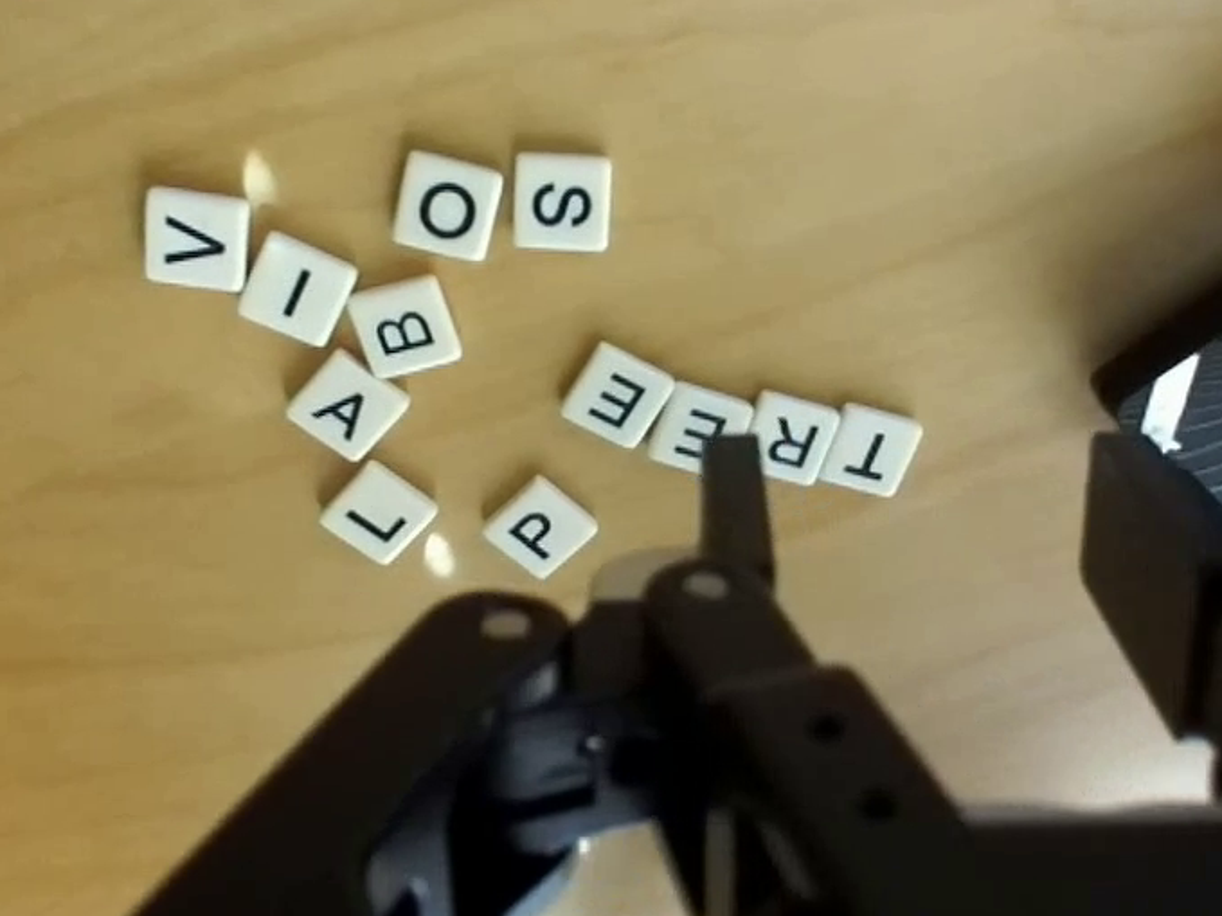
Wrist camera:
**Please work out how wide the white tile located at (195, 224) is.**
1.9 cm.

**Tell me how far into the scene the white tile located at (195, 224) sits, measured from the camera.**
25.4 cm.

